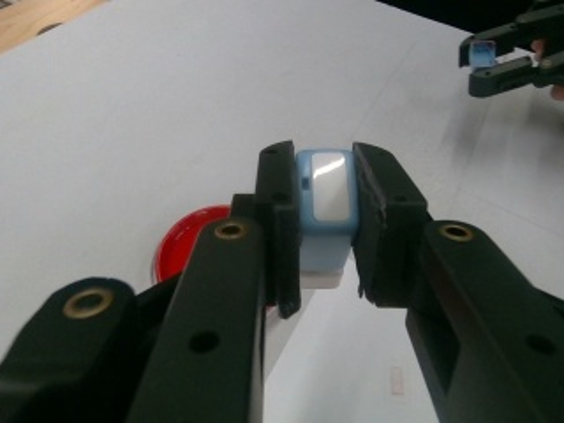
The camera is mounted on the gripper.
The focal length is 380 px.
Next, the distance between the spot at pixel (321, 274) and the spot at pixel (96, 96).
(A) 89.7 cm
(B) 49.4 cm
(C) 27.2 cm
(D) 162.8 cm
C
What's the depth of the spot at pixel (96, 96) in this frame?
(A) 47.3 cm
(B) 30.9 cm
B
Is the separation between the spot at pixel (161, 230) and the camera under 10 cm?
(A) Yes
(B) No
B
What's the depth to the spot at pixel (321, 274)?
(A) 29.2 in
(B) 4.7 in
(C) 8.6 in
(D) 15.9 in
B
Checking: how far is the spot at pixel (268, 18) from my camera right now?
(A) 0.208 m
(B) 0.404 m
B
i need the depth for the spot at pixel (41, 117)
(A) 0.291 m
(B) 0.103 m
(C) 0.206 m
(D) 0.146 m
A
